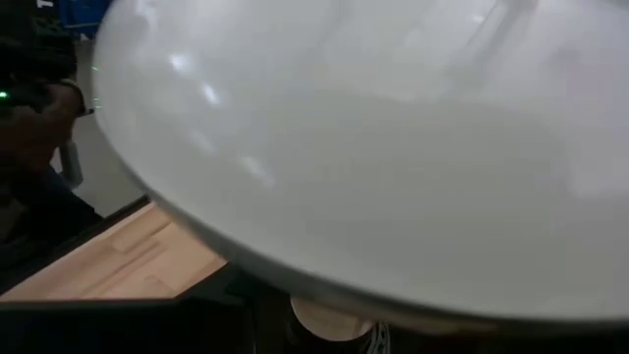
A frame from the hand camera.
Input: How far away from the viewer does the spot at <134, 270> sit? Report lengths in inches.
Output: Estimated at 14.8 in.
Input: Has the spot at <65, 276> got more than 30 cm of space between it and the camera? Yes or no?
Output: yes
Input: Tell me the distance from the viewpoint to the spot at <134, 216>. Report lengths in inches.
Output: Looks like 17.6 in.
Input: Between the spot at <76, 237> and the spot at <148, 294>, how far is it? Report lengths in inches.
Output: Around 5.4 in.
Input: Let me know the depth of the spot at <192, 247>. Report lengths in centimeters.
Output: About 42.1 cm from the camera.
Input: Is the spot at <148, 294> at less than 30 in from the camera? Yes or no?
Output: yes
